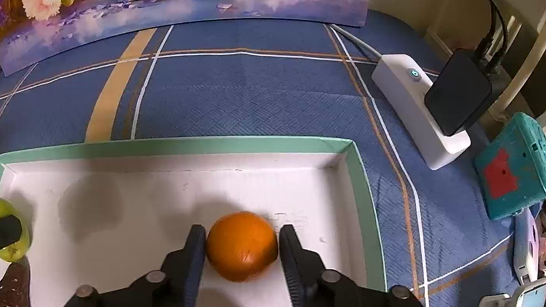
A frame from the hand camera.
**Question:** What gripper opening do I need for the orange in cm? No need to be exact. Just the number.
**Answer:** 3

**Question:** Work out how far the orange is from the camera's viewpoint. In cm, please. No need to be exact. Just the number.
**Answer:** 10

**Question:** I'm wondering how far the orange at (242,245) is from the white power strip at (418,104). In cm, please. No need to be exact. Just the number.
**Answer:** 18

